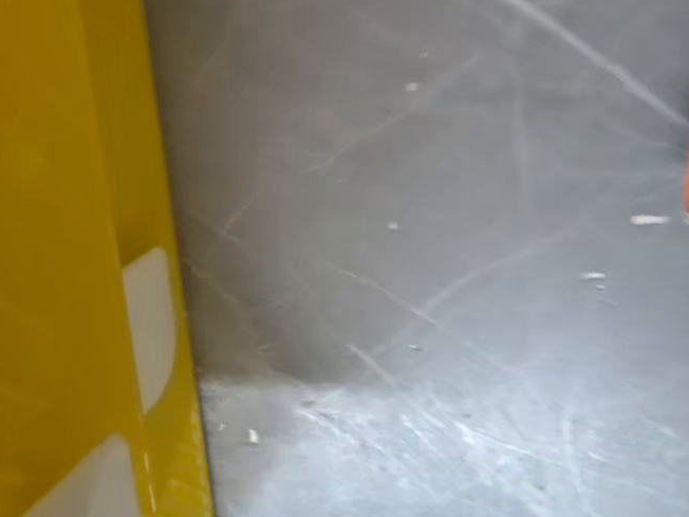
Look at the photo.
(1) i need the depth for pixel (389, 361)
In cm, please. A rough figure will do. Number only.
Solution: 21
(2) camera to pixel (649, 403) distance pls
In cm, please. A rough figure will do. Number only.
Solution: 19
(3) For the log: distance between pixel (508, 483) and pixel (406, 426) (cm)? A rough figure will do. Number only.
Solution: 3
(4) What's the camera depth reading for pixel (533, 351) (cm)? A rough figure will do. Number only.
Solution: 20
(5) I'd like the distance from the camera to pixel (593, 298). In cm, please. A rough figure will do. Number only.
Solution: 19
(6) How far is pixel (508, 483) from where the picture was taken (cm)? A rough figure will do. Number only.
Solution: 21
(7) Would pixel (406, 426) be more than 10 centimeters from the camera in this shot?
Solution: Yep.
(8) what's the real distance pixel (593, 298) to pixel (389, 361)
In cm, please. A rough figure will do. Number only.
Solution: 5
